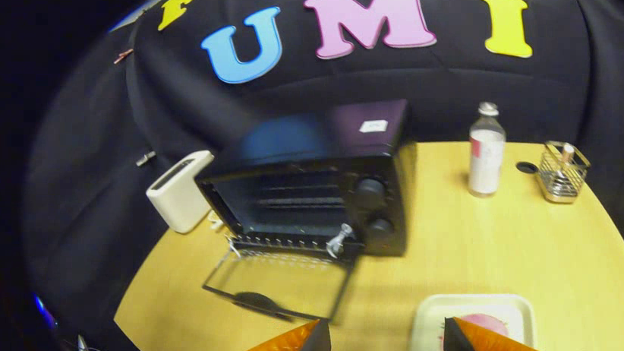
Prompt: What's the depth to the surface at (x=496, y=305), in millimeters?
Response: 200

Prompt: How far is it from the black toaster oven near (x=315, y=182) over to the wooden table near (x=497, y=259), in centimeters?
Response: 36.9

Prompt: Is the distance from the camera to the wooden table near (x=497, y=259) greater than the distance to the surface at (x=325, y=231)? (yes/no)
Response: No

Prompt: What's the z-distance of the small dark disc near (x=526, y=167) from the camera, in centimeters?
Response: 41.8

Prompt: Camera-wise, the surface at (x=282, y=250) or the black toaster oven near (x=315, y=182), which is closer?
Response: surface at (x=282, y=250)

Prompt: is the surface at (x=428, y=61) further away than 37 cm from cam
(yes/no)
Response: Yes

